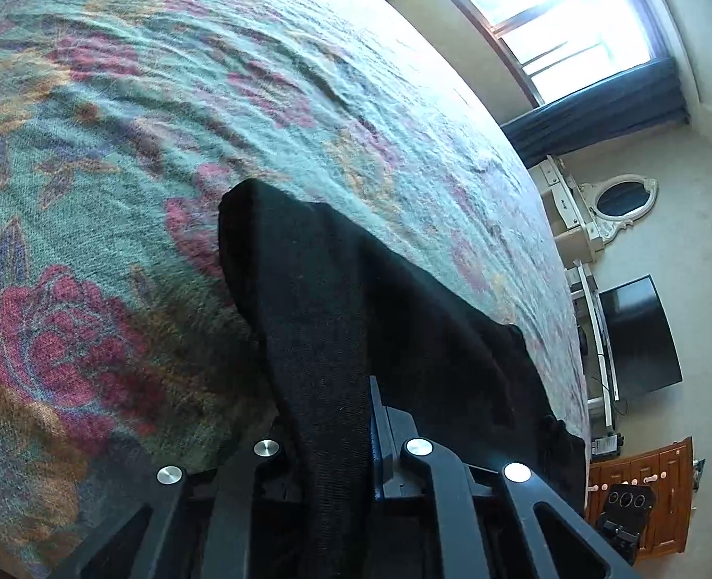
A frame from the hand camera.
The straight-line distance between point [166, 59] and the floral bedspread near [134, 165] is 9.5 cm.
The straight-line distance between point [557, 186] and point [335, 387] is 312.7 cm.
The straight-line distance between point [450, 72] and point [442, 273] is 108.4 cm.
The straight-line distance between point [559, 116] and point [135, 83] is 342.1 cm.
